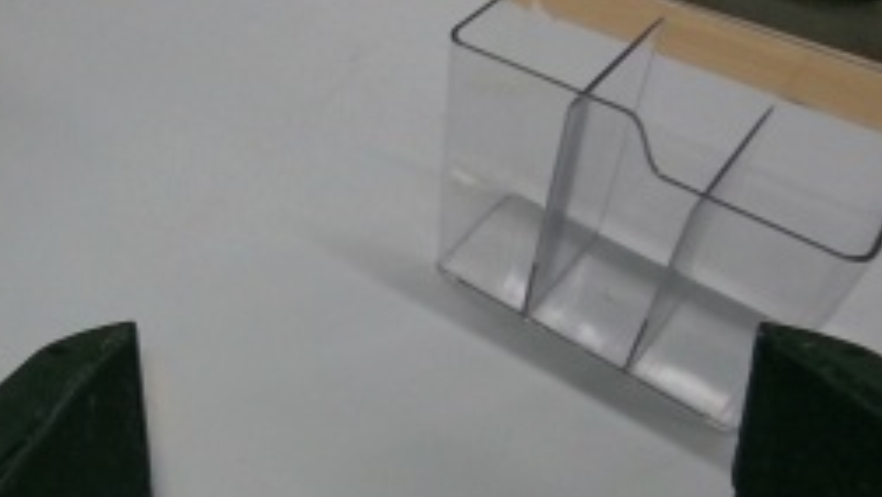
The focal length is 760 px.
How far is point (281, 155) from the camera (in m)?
0.346
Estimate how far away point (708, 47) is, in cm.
23.2
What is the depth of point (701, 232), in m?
0.208
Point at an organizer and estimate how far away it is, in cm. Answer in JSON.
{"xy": [687, 155], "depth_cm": 25.1}
